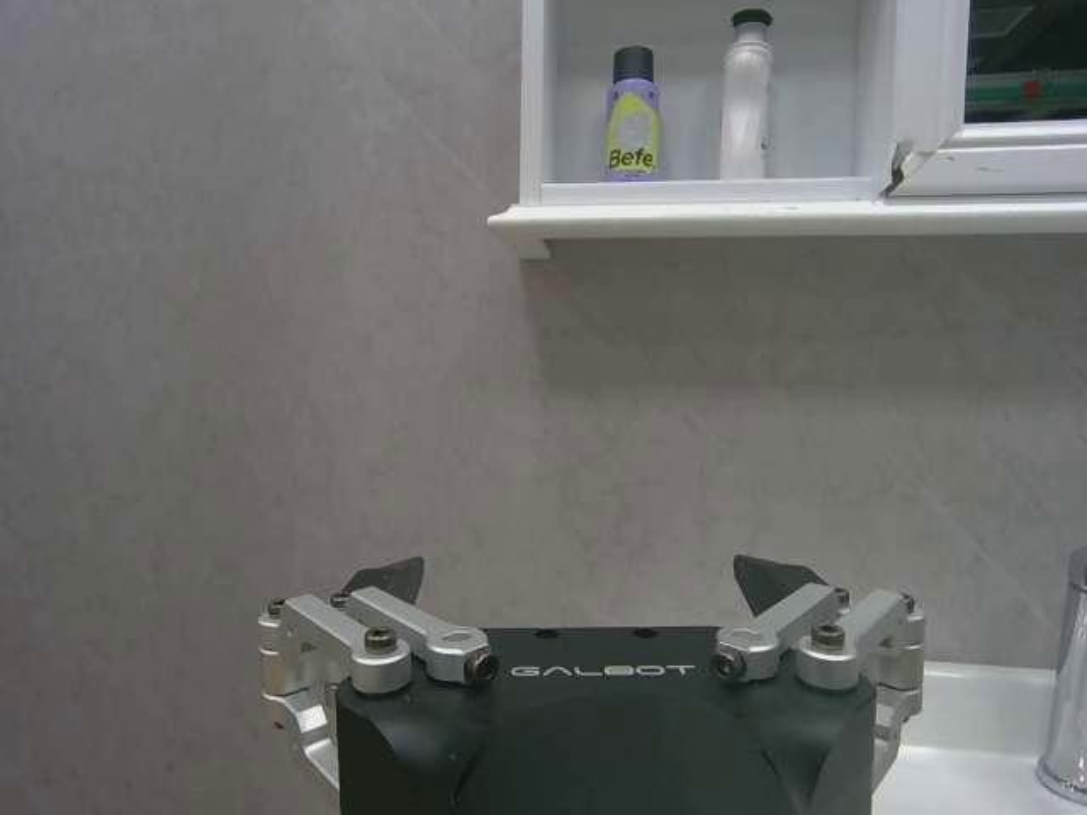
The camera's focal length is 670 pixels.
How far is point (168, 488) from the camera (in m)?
0.698
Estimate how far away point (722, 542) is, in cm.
62.2
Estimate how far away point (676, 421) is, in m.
0.621
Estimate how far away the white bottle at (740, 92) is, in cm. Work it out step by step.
Physical size ≈ 3.5 cm
Endpoints: (723, 92), (767, 94)
Size in the image = sqrt((767 - 723)^2 + (94 - 92)^2) = 44 px
Depth = focal length * physical size / size in the image = 670 * 3.5 / 44 = 53.3 cm
